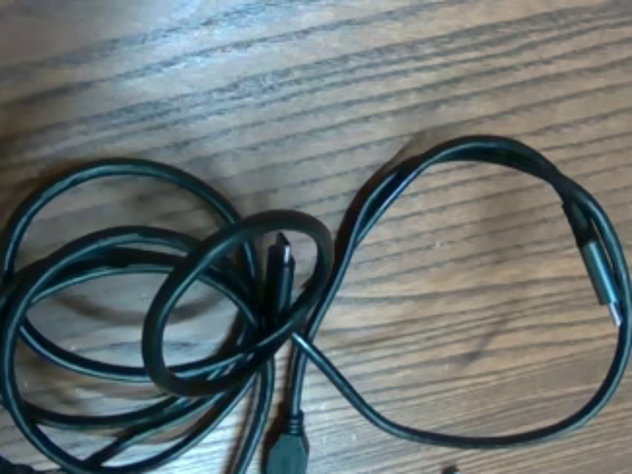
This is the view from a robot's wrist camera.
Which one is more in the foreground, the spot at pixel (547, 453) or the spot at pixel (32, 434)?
The spot at pixel (32, 434).
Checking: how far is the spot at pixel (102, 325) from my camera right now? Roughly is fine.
Approx. 216 mm.
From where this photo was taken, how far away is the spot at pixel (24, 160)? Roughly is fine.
Approx. 194 mm.
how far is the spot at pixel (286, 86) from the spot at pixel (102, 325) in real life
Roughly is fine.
Approx. 100 mm.
